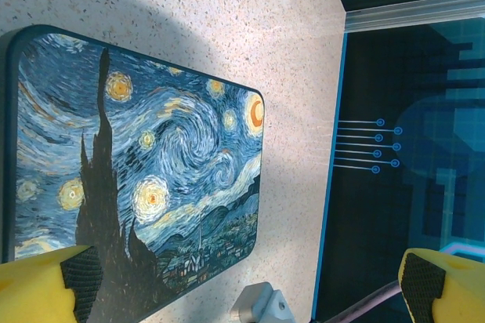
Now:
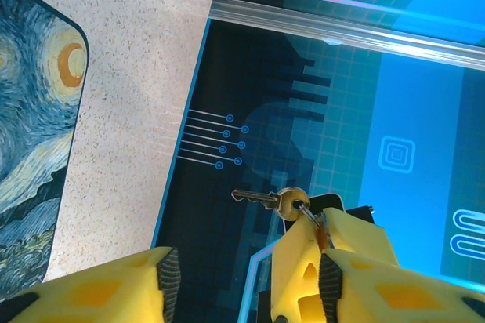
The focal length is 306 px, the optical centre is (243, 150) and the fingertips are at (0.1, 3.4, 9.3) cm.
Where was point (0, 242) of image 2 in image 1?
[236, 216]
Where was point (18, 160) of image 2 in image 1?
[239, 171]
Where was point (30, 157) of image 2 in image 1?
[244, 169]
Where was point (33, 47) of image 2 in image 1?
[240, 110]
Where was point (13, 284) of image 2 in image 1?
[243, 241]
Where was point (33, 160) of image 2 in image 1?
[245, 171]
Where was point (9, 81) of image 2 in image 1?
[233, 130]
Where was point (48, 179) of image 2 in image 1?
[252, 182]
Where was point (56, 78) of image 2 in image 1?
[250, 123]
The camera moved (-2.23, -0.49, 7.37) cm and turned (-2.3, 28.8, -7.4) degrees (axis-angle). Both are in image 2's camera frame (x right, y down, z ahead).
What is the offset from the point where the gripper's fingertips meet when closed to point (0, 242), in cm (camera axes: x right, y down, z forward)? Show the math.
Same point in image 1: (236, 216)
Lens distortion: small
Corrected for the turn = (236, 216) rotated by (2.3, -28.8, 7.4) degrees = (57, 200)
Disparity in x = 57 - 0 = 57 px
Pixels from centre = 57 - 243 = -186 px
Depth = (focal length * move right - pixels from centre * move ahead) / disparity = (306 * (-2.23) - (-186) * 7.37) / 57 = (-682.38 - (-1370.82)) / 57 = 688.44 / 57 = 12.1 cm
Right of the camera ≈ -9.8 cm
Down from the camera ≈ 3.7 cm
Offset = (right, down, depth) - fingertips = (-9.8, 3.7, 12.1) - (0.1, 3.4, 9.3) = (-9.9, 0.3, 2.8) cm
Would closing now pinch that exact spot? no
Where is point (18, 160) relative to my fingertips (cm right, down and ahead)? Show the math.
Same point in image 1: (239, 171)
Lens distortion: small
Corrected for the turn = (239, 171) rotated by (2.3, -28.8, 7.4) degrees = (68, 149)
Disparity in x = 68 - 18 = 50 px
Pixels from centre = 68 - 243 = -175 px
Depth = (focal length * move right - pixels from centre * move ahead) / disparity = (306 * (-2.23) - (-175) * 7.37) / 50 = (-682.38 - (-1289.75)) / 50 = 607.37 / 50 = 12.1 cm
Right of the camera = (x - centre x) * depth / focal length = (18 - 243) * 12.1 / 306 = -8.9 cm
Down from the camera = (y - centre y) * depth / focal length = (160 - 150) * 12.1 / 306 = 0.4 cm
Offset = (right, down, depth) - fingertips = (-8.9, 0.4, 12.1) - (0.1, 3.4, 9.3) = (-9.0, -3.0, 2.8) cm
Would closing now pinch that exact spot? no
